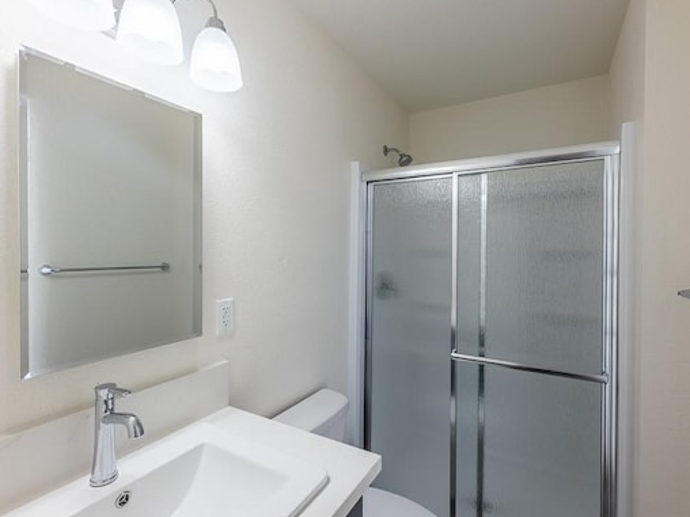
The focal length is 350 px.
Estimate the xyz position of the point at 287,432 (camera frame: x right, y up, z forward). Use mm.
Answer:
(-155, -475, 973)

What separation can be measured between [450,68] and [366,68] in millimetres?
458

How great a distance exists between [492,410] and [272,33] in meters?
1.84

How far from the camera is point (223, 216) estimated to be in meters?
1.16

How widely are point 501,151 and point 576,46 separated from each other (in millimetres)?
678

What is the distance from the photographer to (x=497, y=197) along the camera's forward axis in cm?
157

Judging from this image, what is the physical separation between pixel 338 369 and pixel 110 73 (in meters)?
1.45

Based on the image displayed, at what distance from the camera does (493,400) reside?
1.61m

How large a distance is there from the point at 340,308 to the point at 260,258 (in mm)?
624

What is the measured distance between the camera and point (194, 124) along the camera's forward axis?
106 centimetres

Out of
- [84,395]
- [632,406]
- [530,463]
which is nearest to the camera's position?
[84,395]

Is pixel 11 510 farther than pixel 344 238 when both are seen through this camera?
No

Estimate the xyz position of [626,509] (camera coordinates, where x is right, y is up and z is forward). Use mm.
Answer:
(1053, -937, 1266)

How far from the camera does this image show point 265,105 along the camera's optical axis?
4.28 feet

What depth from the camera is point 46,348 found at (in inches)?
30.6

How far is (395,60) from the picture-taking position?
6.02 ft

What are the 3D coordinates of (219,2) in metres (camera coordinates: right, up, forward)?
(-0.39, 0.80, 1.12)

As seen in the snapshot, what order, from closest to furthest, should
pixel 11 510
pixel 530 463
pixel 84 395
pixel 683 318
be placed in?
1. pixel 11 510
2. pixel 84 395
3. pixel 683 318
4. pixel 530 463

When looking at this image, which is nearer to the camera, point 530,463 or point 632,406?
point 632,406

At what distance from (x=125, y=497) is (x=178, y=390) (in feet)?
0.87

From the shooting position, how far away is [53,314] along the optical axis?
0.80m

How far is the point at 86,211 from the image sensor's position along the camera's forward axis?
33.7 inches

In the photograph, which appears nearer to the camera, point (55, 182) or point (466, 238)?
point (55, 182)
